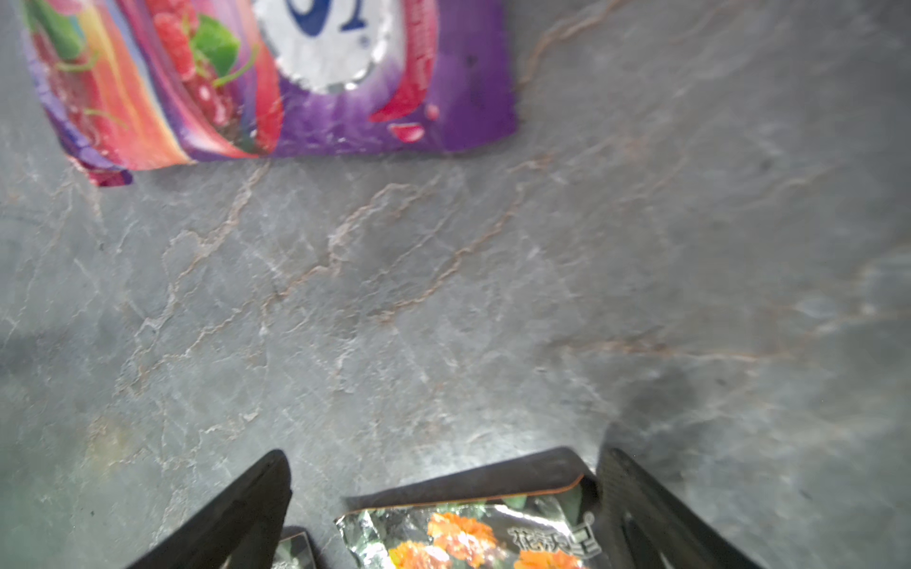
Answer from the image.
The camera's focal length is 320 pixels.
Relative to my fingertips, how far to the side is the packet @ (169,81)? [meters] left: 0.081 meters
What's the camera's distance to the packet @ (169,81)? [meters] approx. 0.092 meters
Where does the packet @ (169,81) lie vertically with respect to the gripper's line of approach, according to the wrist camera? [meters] up: 0.096 meters
